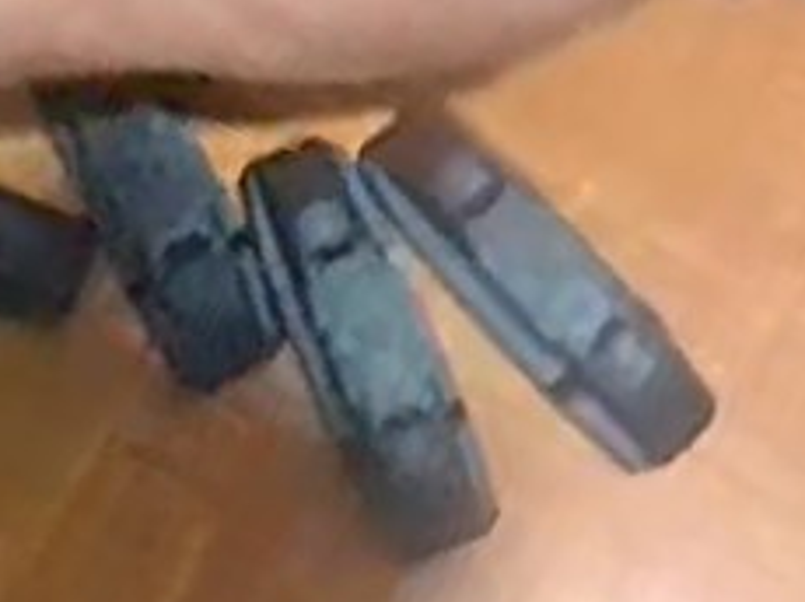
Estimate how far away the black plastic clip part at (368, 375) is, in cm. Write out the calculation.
Edges: (280, 149), (450, 551)
Actual size ≈ 7.3 cm
Size in pixels = sqrt((450 - 280)^2 + (551 - 149)^2) = 436 px
Focal length ≈ 2160 px
Distance = focal length * actual size / size in pixels = 2160 * 7.3 / 436 = 36.2 cm
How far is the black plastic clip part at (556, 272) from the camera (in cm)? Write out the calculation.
Edges: (382, 126), (688, 449)
Actual size ≈ 7.5 cm
Size in pixels = sqrt((688 - 382)^2 + (449 - 126)^2) = 445 px
Distance = focal length * actual size / size in pixels = 2160 * 7.5 / 445 = 36.4 cm
